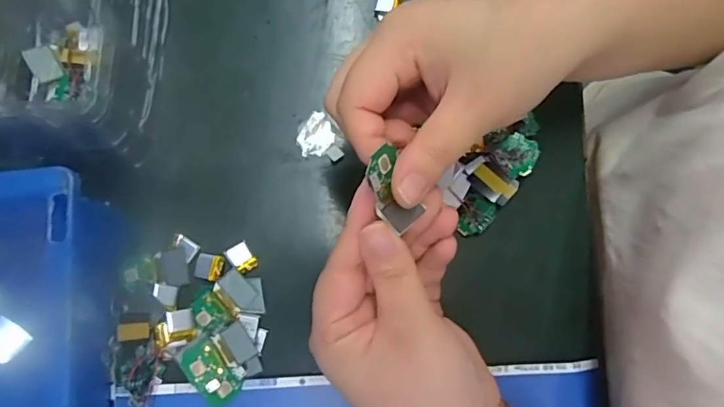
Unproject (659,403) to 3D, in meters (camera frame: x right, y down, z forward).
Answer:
(0.126, 0.084, 0.217)

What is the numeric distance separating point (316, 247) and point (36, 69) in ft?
0.599

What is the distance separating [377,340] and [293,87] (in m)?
0.182

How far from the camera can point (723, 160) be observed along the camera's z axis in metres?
0.216

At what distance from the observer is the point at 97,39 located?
0.277 m

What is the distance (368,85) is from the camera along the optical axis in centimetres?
22.1

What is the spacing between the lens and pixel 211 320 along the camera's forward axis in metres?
0.291

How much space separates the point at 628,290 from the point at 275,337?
0.631 feet

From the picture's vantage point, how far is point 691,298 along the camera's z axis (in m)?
0.208

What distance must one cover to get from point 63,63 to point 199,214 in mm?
109

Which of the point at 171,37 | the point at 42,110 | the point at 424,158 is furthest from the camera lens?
the point at 171,37

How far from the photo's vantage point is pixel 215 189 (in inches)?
12.32

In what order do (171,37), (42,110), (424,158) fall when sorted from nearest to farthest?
(424,158)
(42,110)
(171,37)

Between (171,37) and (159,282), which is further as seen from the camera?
(171,37)

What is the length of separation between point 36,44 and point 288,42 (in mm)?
144

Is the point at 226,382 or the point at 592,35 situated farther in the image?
the point at 226,382

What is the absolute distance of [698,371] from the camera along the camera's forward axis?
0.647 ft

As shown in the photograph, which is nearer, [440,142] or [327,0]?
[440,142]

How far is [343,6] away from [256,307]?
0.671 feet

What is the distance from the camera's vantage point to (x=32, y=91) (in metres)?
0.276

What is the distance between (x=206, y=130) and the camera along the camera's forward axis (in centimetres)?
31.8

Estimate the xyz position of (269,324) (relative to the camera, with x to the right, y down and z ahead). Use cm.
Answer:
(-5.4, 7.0, 29.8)

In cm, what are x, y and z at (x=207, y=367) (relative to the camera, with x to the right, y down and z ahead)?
(-8.4, 8.9, 28.0)
